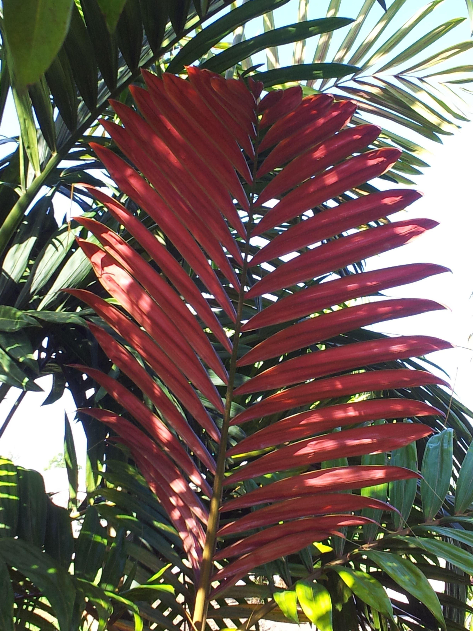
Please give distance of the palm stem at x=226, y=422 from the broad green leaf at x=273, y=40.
around 0.82 metres
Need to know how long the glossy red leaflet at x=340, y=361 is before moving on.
around 0.35 metres
